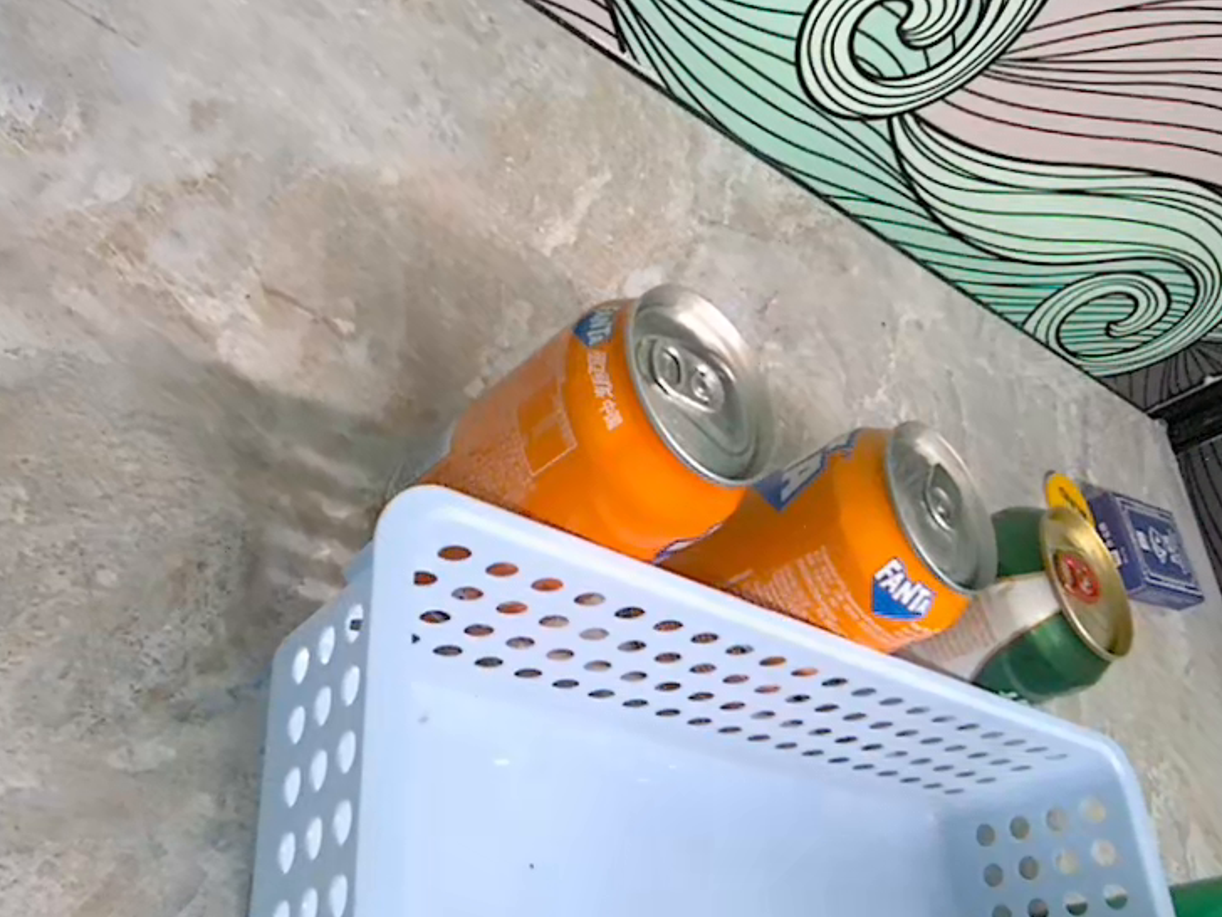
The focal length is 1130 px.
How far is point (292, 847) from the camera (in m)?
0.266
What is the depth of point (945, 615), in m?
0.344
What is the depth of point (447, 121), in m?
0.457
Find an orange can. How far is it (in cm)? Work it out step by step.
Location: (613, 435)
Edges: (536, 353), (686, 542)
Apparent size = √((686 − 536)² + (542 − 353)²) = 241 px
Real size ≈ 6.1 cm
Distance = focal length × real size ÷ apparent size = 1130 × 6.1 ÷ 241 = 28.6 cm
